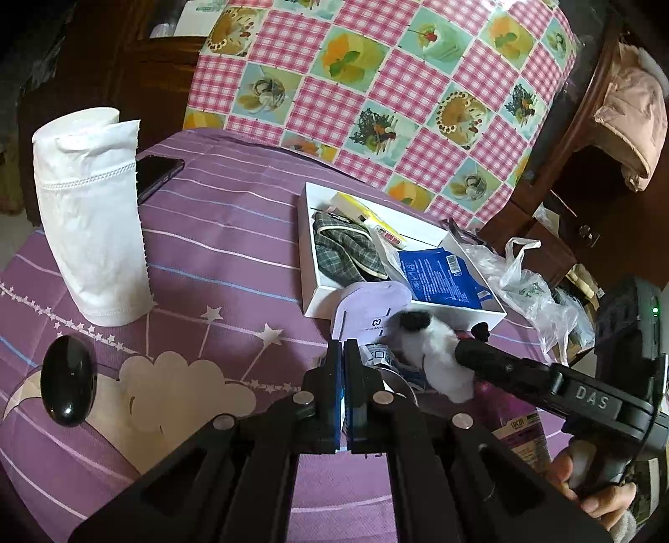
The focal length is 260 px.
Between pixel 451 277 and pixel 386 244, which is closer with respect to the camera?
pixel 386 244

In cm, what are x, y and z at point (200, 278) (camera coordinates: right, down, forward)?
(-12.0, -0.2, 19.7)

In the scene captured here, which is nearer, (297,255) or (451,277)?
(297,255)

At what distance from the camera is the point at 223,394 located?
14.1cm

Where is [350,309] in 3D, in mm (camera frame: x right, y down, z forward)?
(7, 21, 187)

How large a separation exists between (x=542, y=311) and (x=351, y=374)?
0.402 m

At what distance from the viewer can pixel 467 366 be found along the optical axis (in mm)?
146

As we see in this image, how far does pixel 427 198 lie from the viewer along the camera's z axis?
21.74 inches

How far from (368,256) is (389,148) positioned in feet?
1.177

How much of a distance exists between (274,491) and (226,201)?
0.316 metres

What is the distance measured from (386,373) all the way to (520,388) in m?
0.098

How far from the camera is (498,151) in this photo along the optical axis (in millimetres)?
435

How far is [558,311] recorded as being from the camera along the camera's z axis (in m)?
0.302

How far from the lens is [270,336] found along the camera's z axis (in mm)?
188

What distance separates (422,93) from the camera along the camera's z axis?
37.5cm

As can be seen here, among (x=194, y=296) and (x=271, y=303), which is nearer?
(x=194, y=296)

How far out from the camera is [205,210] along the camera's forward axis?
26.2 cm

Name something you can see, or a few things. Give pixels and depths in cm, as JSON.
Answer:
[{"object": "white box", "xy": [312, 301], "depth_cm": 20.4}, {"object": "plaid cloth", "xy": [347, 251], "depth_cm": 23.7}, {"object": "purple worktop", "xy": [218, 259], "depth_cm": 21.9}, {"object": "dark phone", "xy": [157, 173], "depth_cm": 25.4}, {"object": "blue packet", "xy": [439, 280], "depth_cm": 28.7}]
